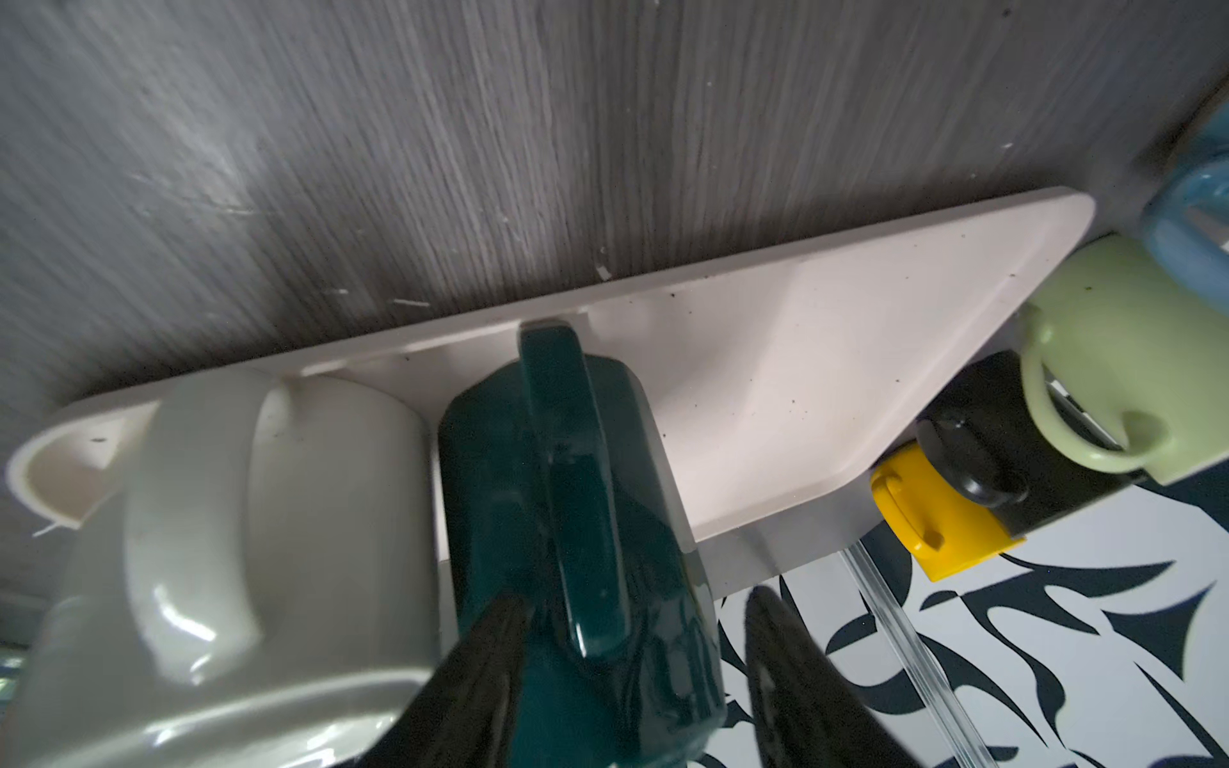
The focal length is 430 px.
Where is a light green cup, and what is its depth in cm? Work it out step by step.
Pixel: (1128, 340)
Edges: (1124, 237), (1124, 471)
Size in pixels = 471 − 237 = 234 px
Physical size ≈ 11.7 cm
Depth = focal length × physical size ÷ size in pixels = 430 × 11.7 ÷ 234 = 21.5 cm
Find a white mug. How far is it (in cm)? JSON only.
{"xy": [240, 633], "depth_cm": 8.0}
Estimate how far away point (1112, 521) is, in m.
0.434
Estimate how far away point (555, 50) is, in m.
0.091
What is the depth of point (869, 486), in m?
0.486
